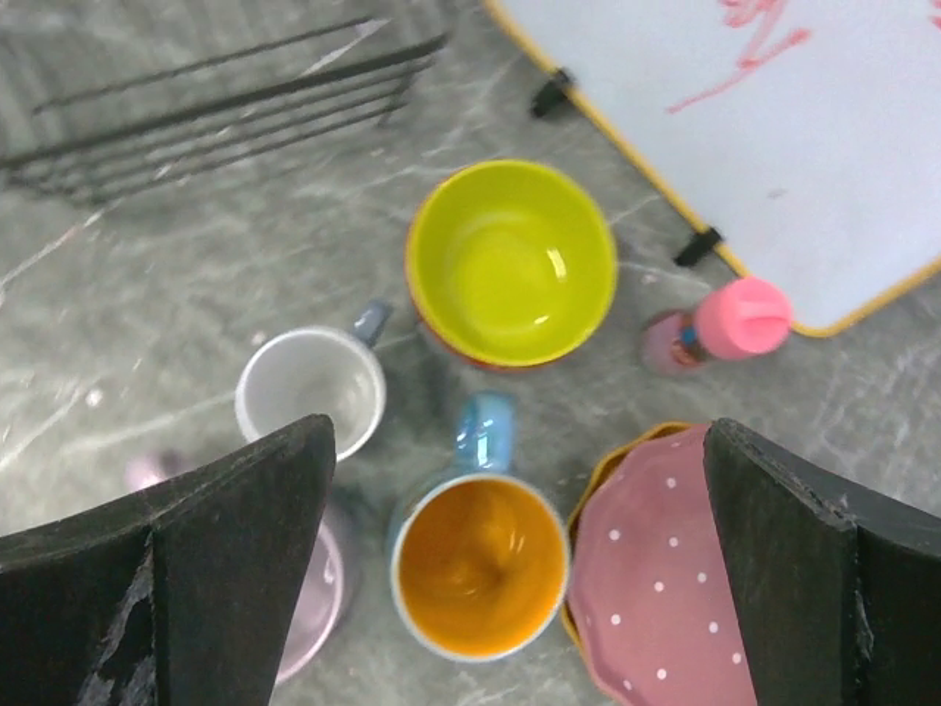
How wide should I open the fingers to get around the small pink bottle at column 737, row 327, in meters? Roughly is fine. 0.04
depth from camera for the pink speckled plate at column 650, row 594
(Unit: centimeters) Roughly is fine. 41
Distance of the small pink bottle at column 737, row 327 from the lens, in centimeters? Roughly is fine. 34
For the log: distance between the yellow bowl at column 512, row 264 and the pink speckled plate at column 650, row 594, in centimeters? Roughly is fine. 23
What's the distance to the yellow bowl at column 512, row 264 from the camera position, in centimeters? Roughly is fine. 39
